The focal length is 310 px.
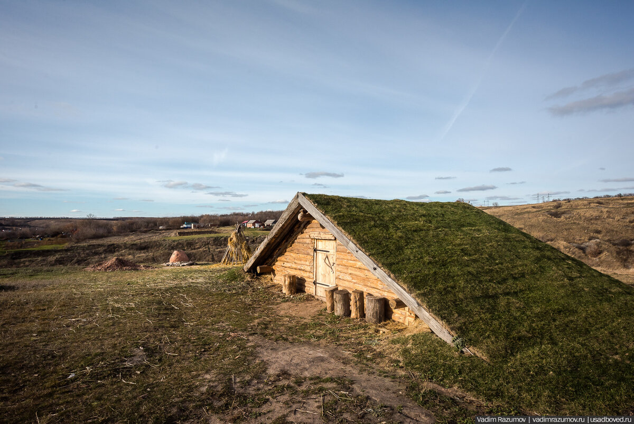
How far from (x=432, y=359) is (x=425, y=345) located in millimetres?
489

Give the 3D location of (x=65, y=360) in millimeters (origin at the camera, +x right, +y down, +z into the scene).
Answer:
(-5290, 3120, 6582)

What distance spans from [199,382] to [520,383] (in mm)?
5425

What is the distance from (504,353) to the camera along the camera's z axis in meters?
5.84

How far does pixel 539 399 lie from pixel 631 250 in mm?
20630

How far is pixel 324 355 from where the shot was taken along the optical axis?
669 centimetres

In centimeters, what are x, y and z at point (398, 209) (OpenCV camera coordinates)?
(328, -9, 1260)

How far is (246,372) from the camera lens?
594cm

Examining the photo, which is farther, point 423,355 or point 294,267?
point 294,267

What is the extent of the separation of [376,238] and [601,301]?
19.5 feet

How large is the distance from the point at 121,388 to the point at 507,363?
680 cm

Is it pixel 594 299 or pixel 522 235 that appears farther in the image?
pixel 522 235

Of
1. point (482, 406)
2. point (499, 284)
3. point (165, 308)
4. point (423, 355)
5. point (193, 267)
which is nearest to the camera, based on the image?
point (482, 406)

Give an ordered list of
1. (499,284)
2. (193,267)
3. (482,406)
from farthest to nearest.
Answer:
1. (193,267)
2. (499,284)
3. (482,406)

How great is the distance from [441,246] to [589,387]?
197 inches

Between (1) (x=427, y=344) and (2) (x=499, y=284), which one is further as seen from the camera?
(2) (x=499, y=284)

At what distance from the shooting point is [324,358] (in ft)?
21.5

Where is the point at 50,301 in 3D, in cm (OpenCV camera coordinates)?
(-1029, 345, 1209)

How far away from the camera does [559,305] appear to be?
765 cm

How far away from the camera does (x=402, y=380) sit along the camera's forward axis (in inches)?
214

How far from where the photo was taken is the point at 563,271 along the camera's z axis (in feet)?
31.2

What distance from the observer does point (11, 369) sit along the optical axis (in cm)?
616

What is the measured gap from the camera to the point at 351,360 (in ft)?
21.0
